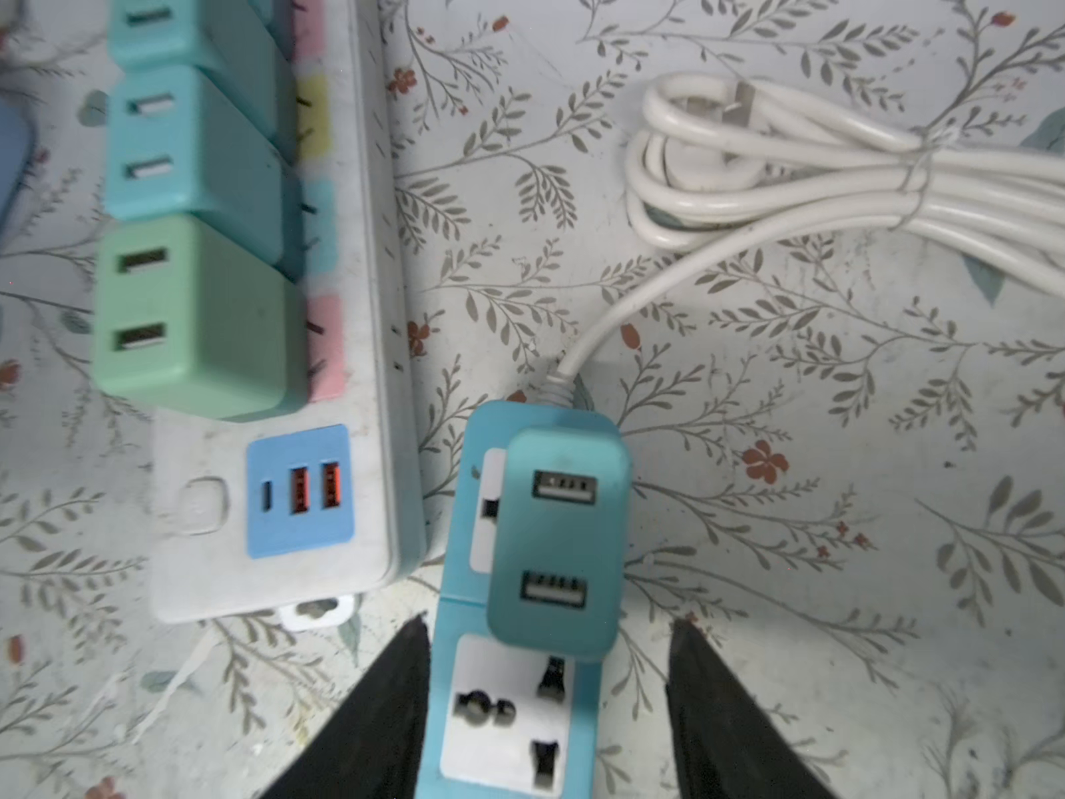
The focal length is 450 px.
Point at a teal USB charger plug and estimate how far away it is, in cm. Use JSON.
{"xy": [562, 506], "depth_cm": 8.8}
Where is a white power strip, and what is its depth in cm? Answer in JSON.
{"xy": [207, 575], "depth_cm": 13.6}
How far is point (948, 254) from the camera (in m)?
0.17
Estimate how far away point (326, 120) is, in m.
0.16
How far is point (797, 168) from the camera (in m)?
0.15
